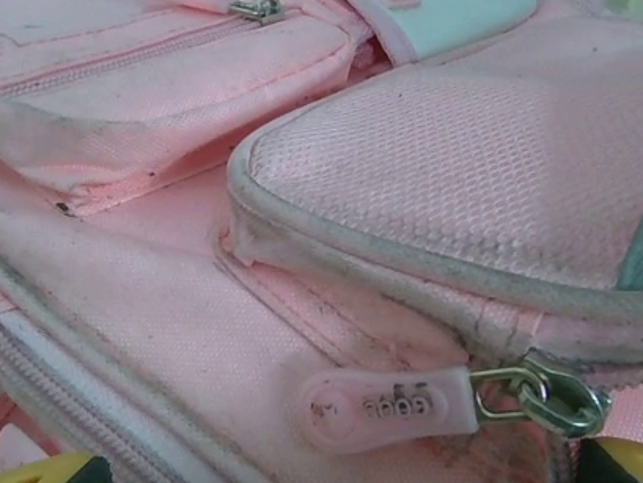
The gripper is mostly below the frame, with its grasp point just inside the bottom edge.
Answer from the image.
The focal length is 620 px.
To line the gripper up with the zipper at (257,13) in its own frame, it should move 2.5 cm left and 5.5 cm up.
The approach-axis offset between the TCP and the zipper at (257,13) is 12.6 cm.
